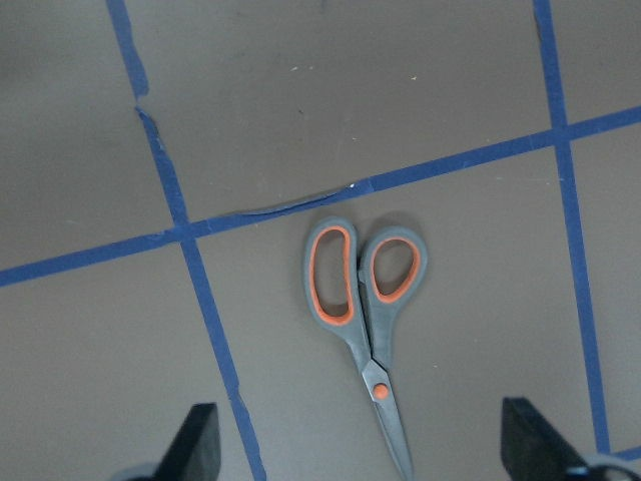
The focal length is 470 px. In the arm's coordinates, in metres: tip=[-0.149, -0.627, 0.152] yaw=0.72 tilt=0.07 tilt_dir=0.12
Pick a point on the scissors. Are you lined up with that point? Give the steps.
Scissors: at (366, 326)
Going straight down, the gripper lands at: (330, 301)
Gap right in the image ~ 0.022 m
Gap up in the image ~ -0.016 m
Image right, in the arm's axes = (cos(yaw), sin(yaw)) = (cos(0.72), sin(0.72)) = (0.752, 0.659)
Image up, in the arm's axes = (-sin(yaw), cos(yaw)) = (-0.659, 0.752)
Move = gap right * image right + gap up * image up = 0.022 * (0.752, 0.659) + (-0.016) * (-0.659, 0.752) = (0.027, 0.002) m
New position = tip + move = (-0.149, -0.627) + (0.027, 0.002) = (-0.122, -0.625) m
Length of the move = sqrt(0.027**2 + 0.002**2) = 0.027 m
Lined up (within 0.02 m)? 0.027 >= 0.02, so no
